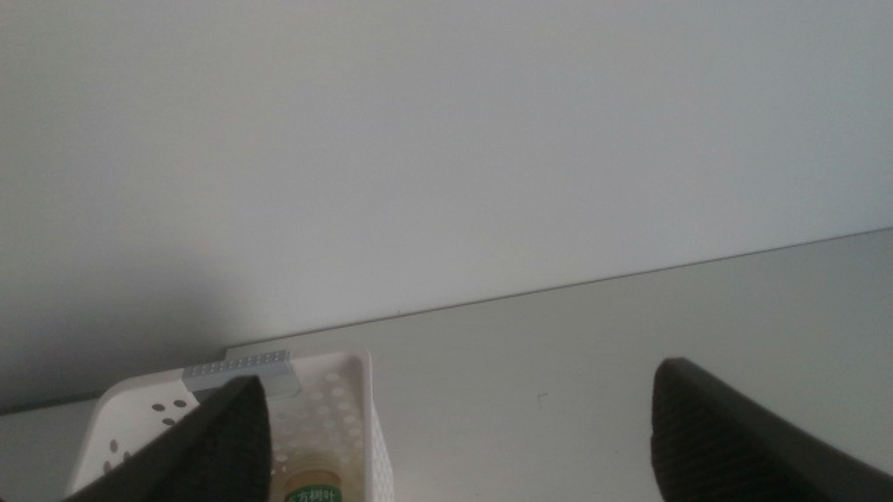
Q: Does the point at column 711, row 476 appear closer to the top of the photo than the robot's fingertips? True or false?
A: false
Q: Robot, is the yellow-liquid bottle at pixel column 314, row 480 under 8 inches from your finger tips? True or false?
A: false
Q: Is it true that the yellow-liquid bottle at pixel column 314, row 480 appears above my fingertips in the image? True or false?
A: false
